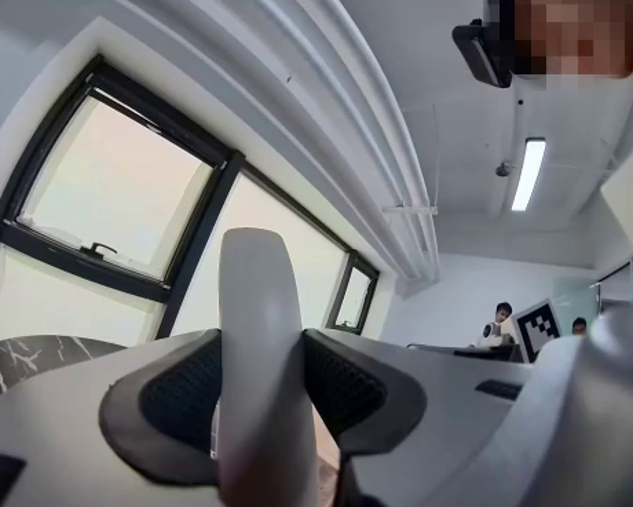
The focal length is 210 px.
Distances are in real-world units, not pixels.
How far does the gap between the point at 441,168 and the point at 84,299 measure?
359.4 centimetres

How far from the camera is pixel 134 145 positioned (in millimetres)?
668

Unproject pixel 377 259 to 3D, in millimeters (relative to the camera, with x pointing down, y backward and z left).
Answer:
(77, -2459, -709)

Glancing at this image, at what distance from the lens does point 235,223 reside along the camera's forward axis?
4.025 ft

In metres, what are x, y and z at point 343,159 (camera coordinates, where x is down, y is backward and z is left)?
(-0.587, -1.252, -0.187)

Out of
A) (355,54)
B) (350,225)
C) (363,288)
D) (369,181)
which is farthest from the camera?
(363,288)

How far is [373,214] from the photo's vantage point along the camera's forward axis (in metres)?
1.88

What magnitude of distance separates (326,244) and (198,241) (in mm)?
1301

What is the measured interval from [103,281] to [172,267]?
34.6 centimetres

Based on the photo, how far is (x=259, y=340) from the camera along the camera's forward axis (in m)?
0.10

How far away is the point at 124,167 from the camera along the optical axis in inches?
25.91

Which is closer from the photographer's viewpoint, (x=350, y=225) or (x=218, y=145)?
(x=218, y=145)

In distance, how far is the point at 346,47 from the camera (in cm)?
56.3

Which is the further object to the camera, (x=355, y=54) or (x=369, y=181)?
(x=369, y=181)

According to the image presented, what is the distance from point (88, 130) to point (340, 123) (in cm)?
124.1

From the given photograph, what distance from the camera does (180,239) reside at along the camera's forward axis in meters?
0.93

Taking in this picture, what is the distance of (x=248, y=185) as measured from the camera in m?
1.26

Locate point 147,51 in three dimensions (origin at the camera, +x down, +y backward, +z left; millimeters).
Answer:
(-769, -394, 591)

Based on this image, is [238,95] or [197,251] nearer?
[238,95]

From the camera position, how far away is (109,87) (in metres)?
0.45

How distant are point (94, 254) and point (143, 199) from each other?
36.4cm

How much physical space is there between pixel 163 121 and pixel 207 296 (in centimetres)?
101.5

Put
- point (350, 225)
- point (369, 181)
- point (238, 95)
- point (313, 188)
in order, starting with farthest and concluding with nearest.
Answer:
point (350, 225) → point (369, 181) → point (313, 188) → point (238, 95)
